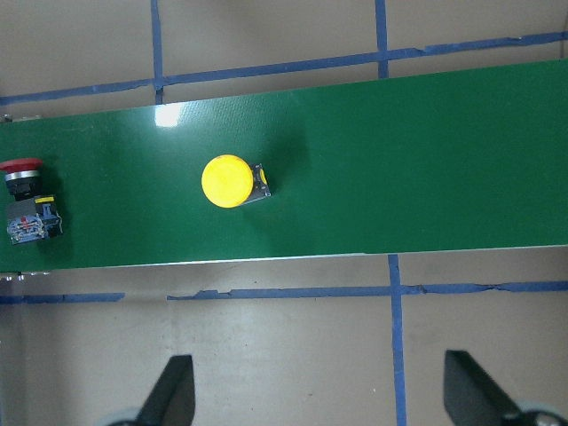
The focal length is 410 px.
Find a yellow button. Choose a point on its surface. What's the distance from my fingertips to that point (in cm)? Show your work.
Where the fingertips would meet: pixel (316, 361), depth ≈ 16.0 cm
Yellow button: pixel (227, 184), depth ≈ 30.6 cm
Forward = object depth - fingertip depth = 30.6 - 16.0 = 14.6 cm
Right of the fingertips ≈ -5.5 cm
Down from the fingertips ≈ -7.9 cm
Total distance = √(forward² + right² + down²) = √(14.6² + (-5.5)² + (-7.9)²) = 17.5 cm
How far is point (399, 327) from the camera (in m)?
0.43
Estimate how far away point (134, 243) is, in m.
0.39
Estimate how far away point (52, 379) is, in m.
0.49
